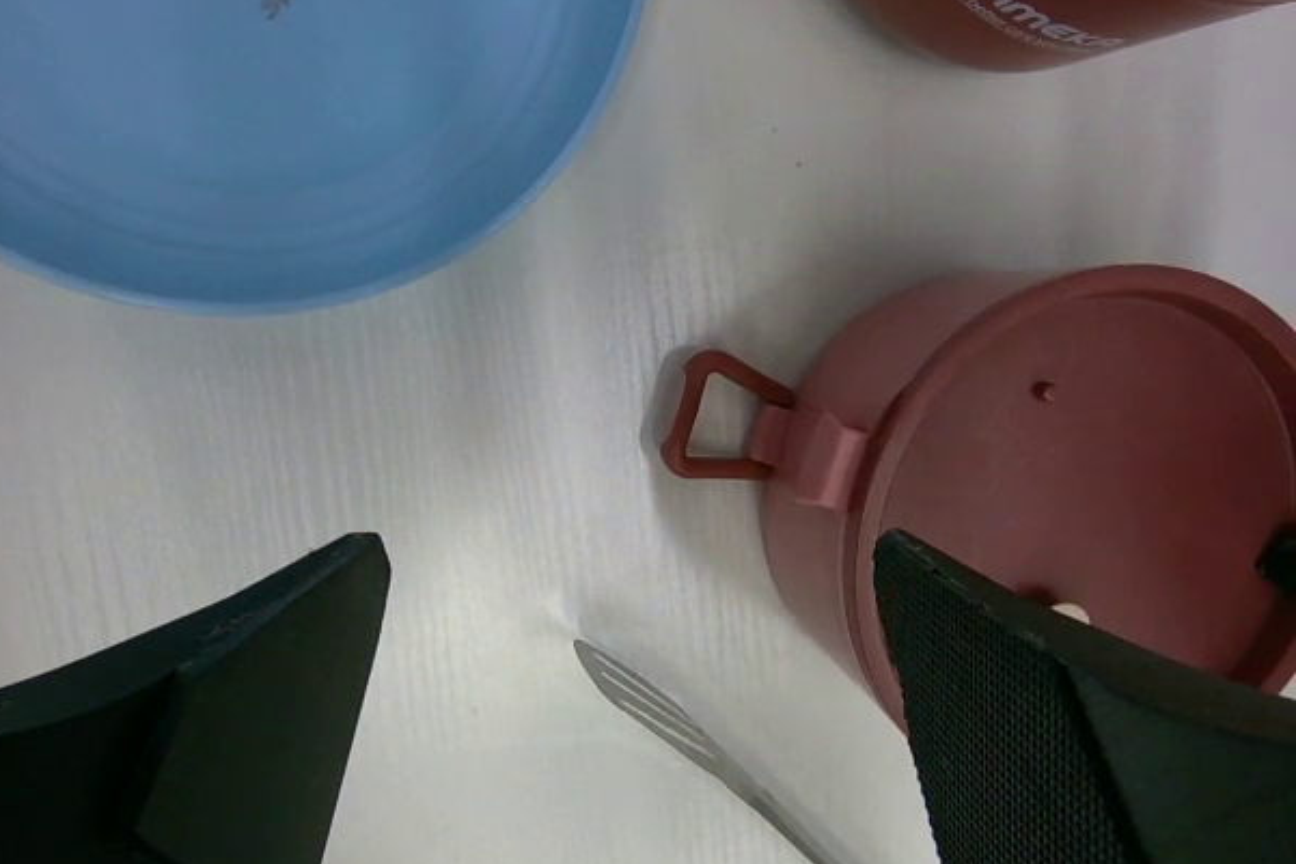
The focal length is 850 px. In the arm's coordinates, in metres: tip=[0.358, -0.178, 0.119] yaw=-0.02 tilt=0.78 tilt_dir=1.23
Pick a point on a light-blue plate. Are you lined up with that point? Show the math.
Light-blue plate: at (201, 119)
Where the gripper would land, going straight down: (521, 465)
Gap right in the picture ≈ -0.079 m
Gap up in the picture ≈ 0.090 m
Picture right, in the arm's axes = (cos(yaw), sin(yaw)) = (cos(-0.02), sin(-0.02)) = (1.000, -0.020)
Picture up, in the arm's axes = (-sin(yaw), cos(yaw)) = (0.020, 1.000)
Move = gap right × picture right + gap up × picture up = -0.079 × (1.000, -0.020) + 0.090 × (0.020, 1.000) = (-0.077, 0.092) m
New position = tip + move = (0.358, -0.178) + (-0.077, 0.092) = (0.281, -0.086) m
Length of the move = √((-0.077)² + 0.092²) = 0.120 m
Lined up (within 0.02 m)? 0.120 ≥ 0.02, so no
